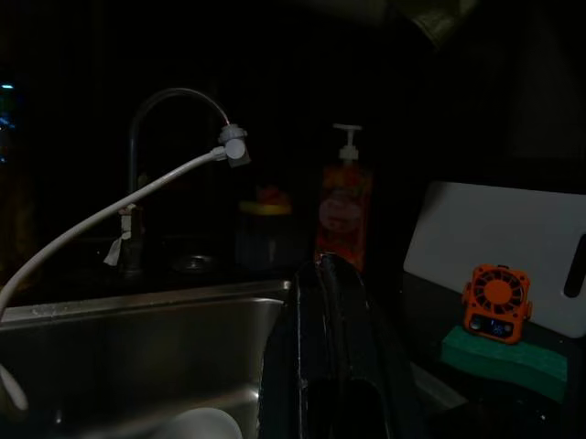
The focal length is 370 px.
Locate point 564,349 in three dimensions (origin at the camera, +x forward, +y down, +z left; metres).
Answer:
(0.460, 0.170, -0.335)

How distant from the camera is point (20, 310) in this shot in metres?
0.489

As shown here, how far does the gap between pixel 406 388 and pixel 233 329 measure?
1.920 feet

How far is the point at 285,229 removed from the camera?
68.2cm

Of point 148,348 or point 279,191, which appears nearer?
point 148,348

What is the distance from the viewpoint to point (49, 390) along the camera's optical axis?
50.0 cm

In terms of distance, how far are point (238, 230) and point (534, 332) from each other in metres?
0.486

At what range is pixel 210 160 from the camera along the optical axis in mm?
512

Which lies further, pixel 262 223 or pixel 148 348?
pixel 262 223

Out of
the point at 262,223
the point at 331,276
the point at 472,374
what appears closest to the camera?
the point at 331,276

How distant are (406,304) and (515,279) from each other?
0.180 meters

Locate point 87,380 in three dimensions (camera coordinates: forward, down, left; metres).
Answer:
(0.523, 0.237, 0.294)

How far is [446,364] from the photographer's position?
41.2 cm

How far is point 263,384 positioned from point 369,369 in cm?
1.9

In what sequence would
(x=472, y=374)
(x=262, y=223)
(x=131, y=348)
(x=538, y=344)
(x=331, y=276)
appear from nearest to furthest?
1. (x=331, y=276)
2. (x=472, y=374)
3. (x=538, y=344)
4. (x=131, y=348)
5. (x=262, y=223)

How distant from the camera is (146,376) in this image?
1.844 feet

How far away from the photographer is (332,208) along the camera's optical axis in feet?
2.136

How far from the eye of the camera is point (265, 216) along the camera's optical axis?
0.661 meters

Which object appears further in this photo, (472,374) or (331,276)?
(472,374)

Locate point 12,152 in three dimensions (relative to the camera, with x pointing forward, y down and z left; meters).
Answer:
(0.478, -0.079, 0.365)

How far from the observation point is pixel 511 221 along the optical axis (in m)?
0.595

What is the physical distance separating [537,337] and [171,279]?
536 mm

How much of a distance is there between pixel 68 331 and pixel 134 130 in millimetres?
296
